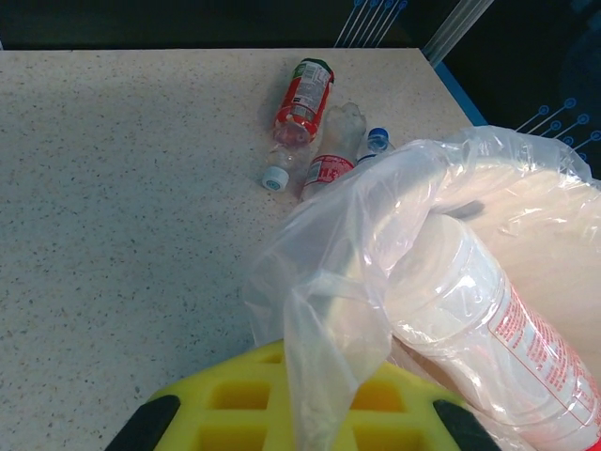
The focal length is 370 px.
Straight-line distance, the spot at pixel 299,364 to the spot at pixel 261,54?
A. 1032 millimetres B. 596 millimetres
B. 596 millimetres
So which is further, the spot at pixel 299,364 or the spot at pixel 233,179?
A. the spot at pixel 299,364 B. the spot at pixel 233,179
B. the spot at pixel 233,179
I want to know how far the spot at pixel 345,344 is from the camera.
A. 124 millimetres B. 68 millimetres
B. 68 millimetres
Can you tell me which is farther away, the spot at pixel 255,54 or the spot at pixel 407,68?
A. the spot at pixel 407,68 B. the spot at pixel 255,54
A. the spot at pixel 407,68
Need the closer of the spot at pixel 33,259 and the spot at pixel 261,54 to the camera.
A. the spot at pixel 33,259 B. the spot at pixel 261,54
A. the spot at pixel 33,259
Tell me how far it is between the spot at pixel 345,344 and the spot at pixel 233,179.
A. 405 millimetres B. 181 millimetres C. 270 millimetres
A. 405 millimetres
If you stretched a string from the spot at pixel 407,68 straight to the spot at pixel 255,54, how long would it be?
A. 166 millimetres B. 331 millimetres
B. 331 millimetres
